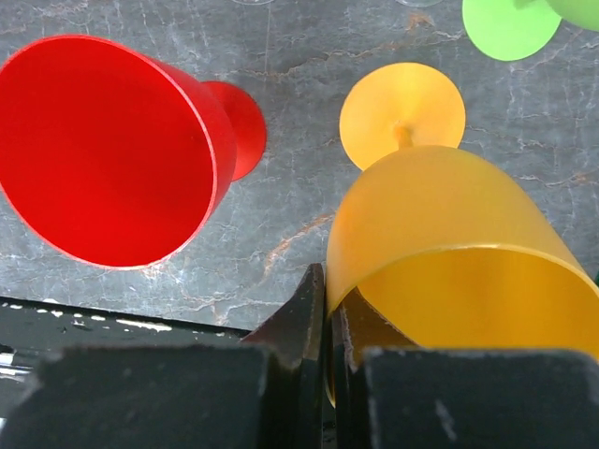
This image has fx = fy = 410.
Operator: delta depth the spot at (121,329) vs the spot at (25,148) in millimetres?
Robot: approximately 194 millimeters
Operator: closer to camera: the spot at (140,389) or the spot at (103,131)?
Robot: the spot at (140,389)
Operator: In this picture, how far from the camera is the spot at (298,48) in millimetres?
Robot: approximately 292 millimeters
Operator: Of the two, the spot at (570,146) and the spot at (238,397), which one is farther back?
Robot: the spot at (570,146)
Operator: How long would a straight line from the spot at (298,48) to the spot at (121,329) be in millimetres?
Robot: approximately 273 millimeters
